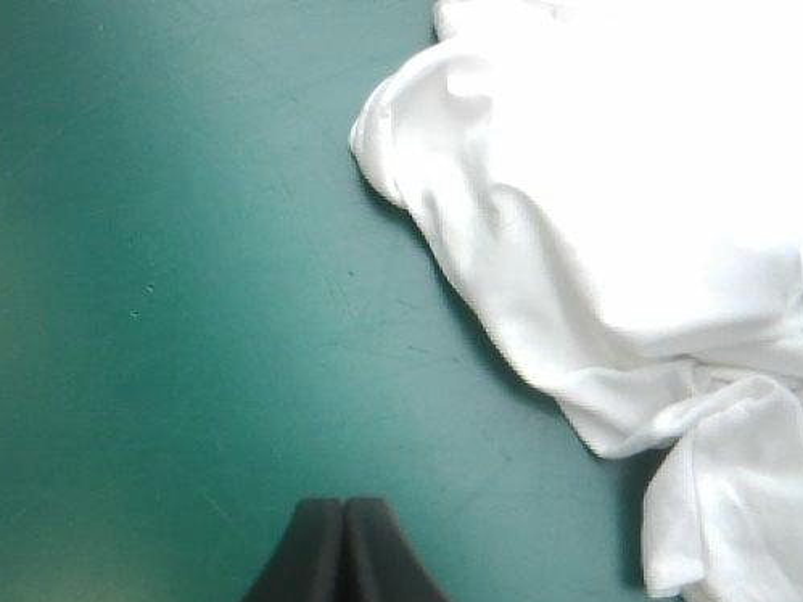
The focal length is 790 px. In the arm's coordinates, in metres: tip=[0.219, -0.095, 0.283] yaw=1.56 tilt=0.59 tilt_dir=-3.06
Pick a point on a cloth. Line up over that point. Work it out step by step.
Cloth: pixel (628, 181)
Going straight down, the gripper lands at: (380, 535)
Offset right in the image ≈ 0.105 m
Offset up in the image ≈ 0.136 m
Image right, in the arm's axes = (cos(yaw), sin(yaw)) = (cos(1.56), sin(1.56)) = (0.011, 1.000)
Image up, in the arm's axes = (-sin(yaw), cos(yaw)) = (-1.000, 0.011)
Move = offset right · image right + offset up · image up = 0.105 · (0.011, 1.000) + 0.136 · (-1.000, 0.011) = (-0.135, 0.106) m
New position = tip + move = (0.219, -0.095) + (-0.135, 0.106) = (0.084, 0.011) m
Distance to move = √((-0.135)² + 0.106²) = 0.172 m
Lined up already (within 0.02 m)? 0.172 ≥ 0.02, so no
